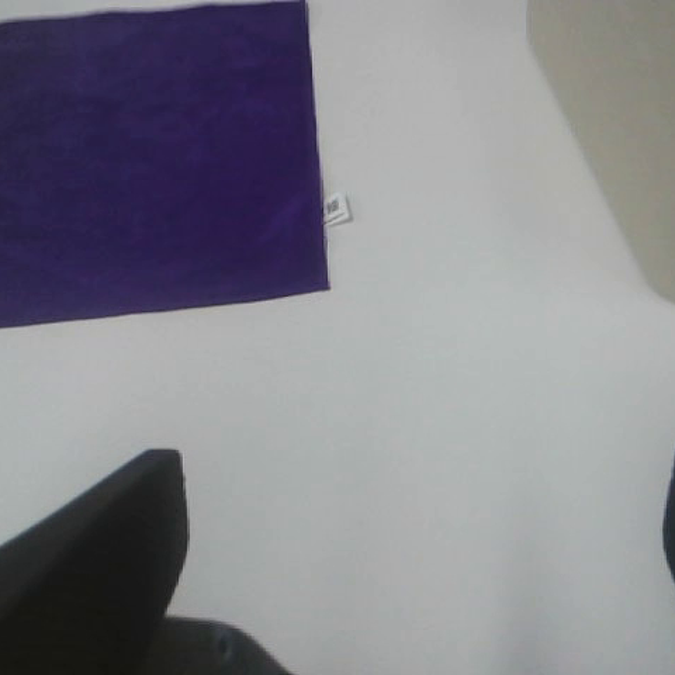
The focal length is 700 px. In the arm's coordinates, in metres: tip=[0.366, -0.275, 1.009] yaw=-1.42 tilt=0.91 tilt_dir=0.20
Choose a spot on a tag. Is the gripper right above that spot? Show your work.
Tag: at (336, 210)
Going straight down, the gripper lands at: (443, 652)
Gap right in the picture ≈ -0.066 m
Gap up in the picture ≈ 0.271 m
Picture right, in the arm's axes = (cos(yaw), sin(yaw)) = (cos(-1.42), sin(-1.42)) = (0.150, -0.989)
Picture up, in the arm's axes = (-sin(yaw), cos(yaw)) = (0.989, 0.150)
Move = gap right · picture right + gap up · picture up = -0.066 · (0.150, -0.989) + 0.271 · (0.989, 0.150) = (0.258, 0.106) m
Goal = tip + move = (0.366, -0.275) + (0.258, 0.106) = (0.624, -0.169) m
Length of the move = √(0.258² + 0.106²) = 0.279 m
Lined up (within 0.02 m)? 0.279 ≥ 0.02, so no
